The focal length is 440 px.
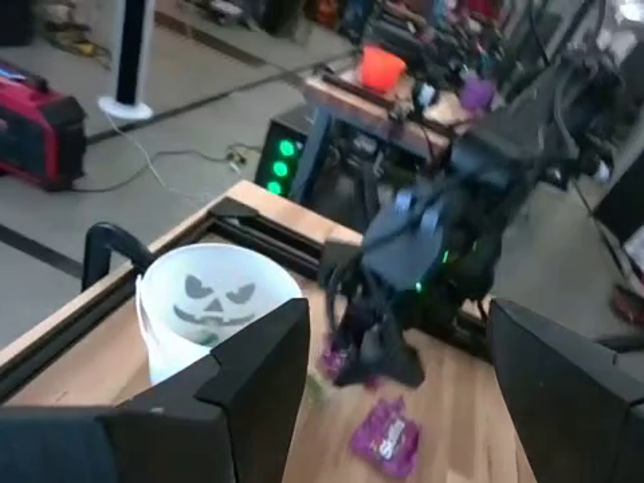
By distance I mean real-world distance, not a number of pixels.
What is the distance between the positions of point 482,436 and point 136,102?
2849 mm

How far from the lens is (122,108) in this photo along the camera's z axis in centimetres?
278.6

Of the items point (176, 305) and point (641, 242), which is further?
point (641, 242)

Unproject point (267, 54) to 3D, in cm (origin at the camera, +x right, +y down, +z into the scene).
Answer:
(-57.1, -200.4, 473.6)

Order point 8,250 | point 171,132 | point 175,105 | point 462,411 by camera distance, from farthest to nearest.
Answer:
1. point 175,105
2. point 171,132
3. point 8,250
4. point 462,411

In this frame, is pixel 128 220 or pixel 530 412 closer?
pixel 530 412

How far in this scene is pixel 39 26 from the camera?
331.7cm

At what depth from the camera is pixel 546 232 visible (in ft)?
10.651

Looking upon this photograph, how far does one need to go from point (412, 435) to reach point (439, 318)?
0.634 ft

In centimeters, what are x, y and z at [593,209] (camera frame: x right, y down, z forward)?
(246.0, -28.7, 370.1)

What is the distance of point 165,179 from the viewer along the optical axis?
2326 mm

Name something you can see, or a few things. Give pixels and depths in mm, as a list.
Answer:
- white bucket [207, 309]: 443 mm

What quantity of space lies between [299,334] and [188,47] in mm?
4570

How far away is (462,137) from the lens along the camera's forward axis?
35.7cm

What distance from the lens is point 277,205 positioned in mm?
785

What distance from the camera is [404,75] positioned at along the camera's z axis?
6.536ft

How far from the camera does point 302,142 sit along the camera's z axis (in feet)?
6.949

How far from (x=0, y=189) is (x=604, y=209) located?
4.088m
